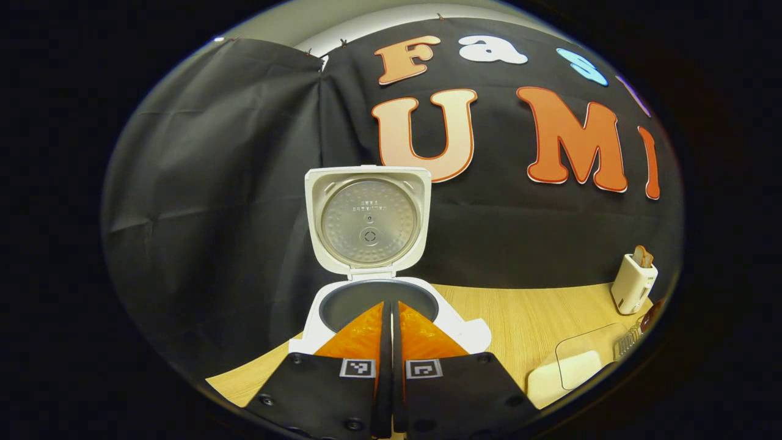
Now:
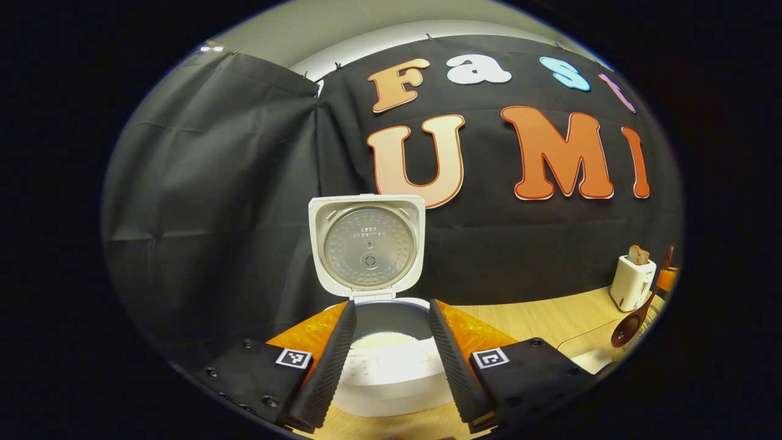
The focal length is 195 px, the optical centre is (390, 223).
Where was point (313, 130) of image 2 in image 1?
[315, 102]
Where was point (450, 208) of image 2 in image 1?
[458, 184]
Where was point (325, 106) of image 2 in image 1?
[329, 79]
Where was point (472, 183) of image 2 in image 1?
[482, 159]
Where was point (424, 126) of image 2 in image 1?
[433, 98]
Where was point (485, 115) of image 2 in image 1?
[499, 92]
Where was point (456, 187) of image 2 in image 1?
[465, 162]
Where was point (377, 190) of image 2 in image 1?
[381, 162]
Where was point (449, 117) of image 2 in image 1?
[460, 90]
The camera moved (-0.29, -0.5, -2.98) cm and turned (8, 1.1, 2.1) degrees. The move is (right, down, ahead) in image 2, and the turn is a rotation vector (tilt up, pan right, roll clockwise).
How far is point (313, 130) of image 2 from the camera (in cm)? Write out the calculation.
Match in image 1: (315, 102)
Lens distortion: too large to triangulate
Depth ~ 83.7 cm
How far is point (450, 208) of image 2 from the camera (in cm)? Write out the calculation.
Match in image 1: (458, 184)
Lens distortion: too large to triangulate
Depth ~ 53.8 cm
